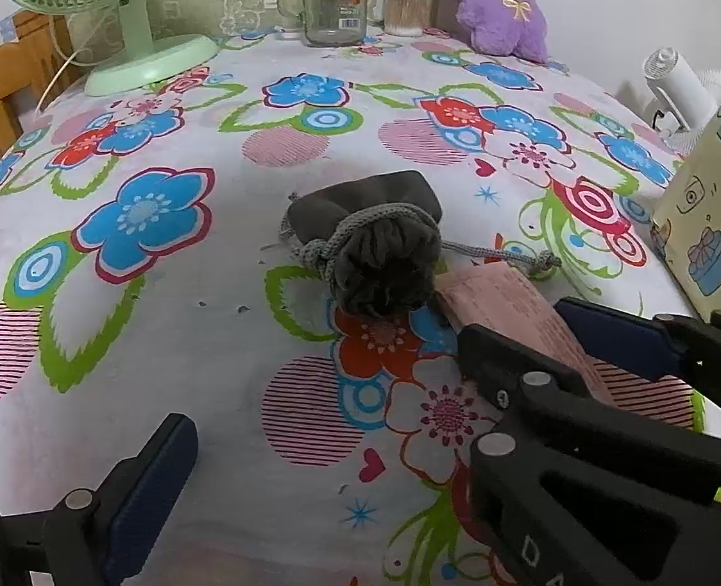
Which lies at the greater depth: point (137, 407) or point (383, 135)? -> point (383, 135)
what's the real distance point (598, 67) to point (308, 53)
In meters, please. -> 0.615 m
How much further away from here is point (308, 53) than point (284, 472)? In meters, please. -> 0.271 m
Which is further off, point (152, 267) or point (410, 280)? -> point (152, 267)
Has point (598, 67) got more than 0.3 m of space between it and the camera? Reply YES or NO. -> YES
